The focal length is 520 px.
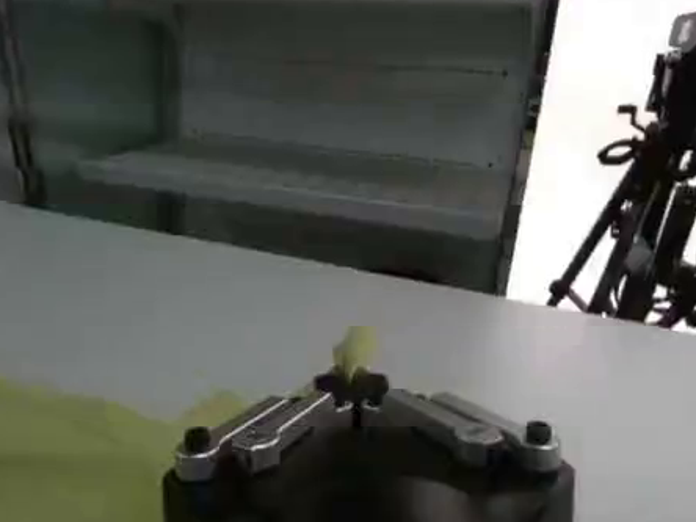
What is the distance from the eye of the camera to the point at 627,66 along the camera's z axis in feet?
3.623

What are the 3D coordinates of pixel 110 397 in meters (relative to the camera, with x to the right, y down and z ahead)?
(-0.143, 0.082, 0.308)

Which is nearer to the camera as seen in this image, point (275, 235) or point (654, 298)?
point (654, 298)

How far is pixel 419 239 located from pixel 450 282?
5.19 inches

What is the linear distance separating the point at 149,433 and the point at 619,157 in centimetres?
103.2

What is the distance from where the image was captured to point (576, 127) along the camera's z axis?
3.789ft

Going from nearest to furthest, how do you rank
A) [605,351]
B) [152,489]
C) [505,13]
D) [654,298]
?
[152,489] < [605,351] < [654,298] < [505,13]

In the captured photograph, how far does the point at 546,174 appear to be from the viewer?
1.194 metres

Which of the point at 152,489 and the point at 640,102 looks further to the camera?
the point at 640,102

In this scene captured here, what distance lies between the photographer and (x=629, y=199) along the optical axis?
1032 millimetres

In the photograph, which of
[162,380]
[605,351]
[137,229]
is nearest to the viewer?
[162,380]

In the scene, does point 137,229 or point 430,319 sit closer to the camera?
point 430,319

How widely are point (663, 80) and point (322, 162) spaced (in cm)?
67.7

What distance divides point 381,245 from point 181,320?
93.8cm

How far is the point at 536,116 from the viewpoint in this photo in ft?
3.686

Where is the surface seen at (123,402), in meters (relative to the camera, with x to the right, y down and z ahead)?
(-0.134, 0.084, 0.304)

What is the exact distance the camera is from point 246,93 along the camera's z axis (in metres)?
1.340

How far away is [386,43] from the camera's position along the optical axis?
1.187 m

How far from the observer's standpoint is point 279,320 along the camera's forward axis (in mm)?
404

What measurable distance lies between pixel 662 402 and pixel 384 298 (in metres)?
0.214

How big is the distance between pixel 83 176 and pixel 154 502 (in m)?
1.072

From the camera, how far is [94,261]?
491mm

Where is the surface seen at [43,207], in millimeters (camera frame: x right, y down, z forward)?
(-649, -113, 1089)
